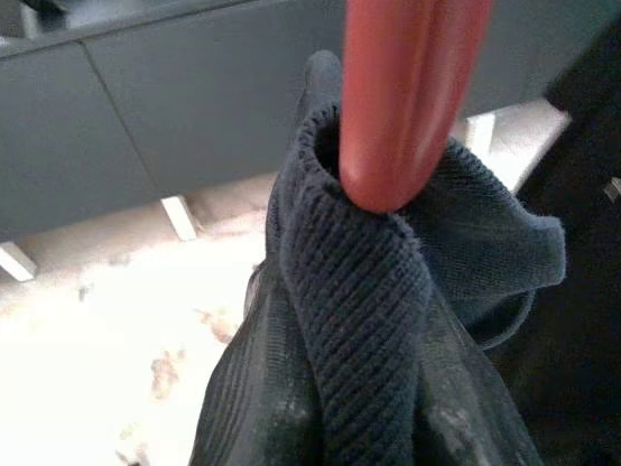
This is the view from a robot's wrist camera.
excess range of the surface at [509, 285] relative to the surface at [204, 432] (centimeters) = 3.5
distance camera to the surface at [417, 413] (centimeters) = 5.7
camera range to the surface at [469, 296] (centimeters) = 10.1
